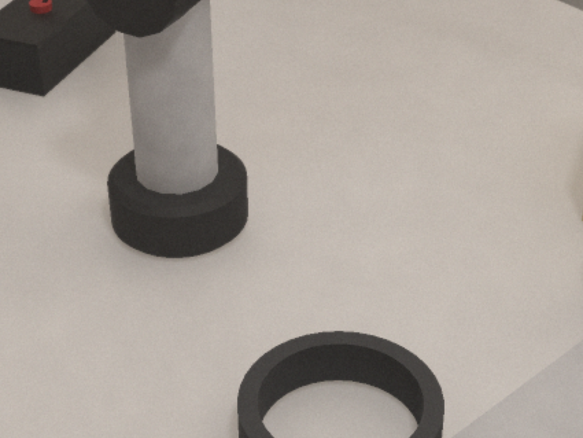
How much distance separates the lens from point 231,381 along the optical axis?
0.61m

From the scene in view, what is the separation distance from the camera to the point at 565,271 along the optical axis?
675mm

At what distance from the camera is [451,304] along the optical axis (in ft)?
2.14

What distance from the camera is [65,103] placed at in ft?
2.71

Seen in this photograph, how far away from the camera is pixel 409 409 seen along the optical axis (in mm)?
584

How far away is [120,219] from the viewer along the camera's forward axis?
0.68m

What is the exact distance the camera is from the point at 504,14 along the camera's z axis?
93.3 centimetres

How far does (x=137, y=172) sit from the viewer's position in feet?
2.24
